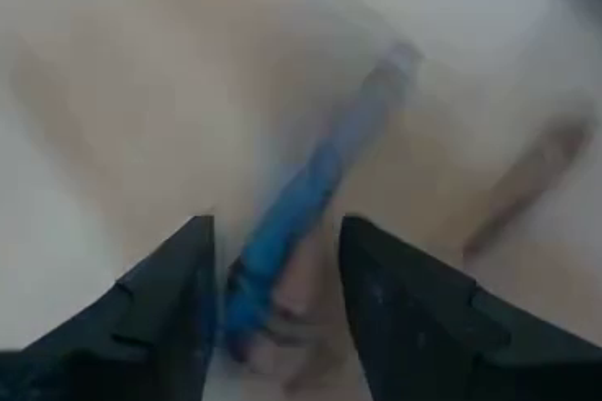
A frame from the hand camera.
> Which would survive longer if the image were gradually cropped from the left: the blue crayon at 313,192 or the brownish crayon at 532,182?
the brownish crayon
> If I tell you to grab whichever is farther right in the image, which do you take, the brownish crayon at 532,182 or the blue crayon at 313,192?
the brownish crayon
